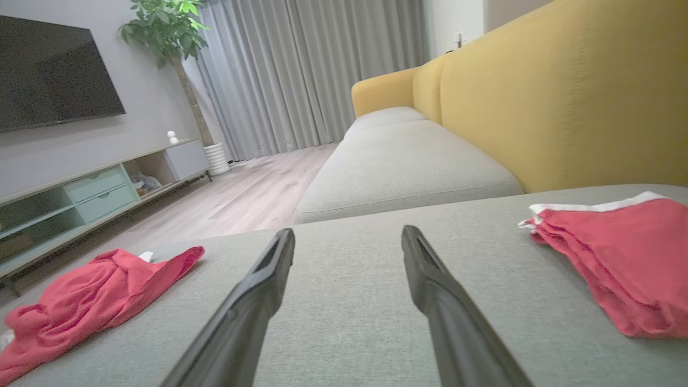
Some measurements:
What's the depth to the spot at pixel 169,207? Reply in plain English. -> Estimated at 236.9 cm.
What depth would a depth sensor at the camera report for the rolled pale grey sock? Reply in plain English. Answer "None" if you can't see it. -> None
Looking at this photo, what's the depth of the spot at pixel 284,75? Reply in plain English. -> 342.9 cm or so.
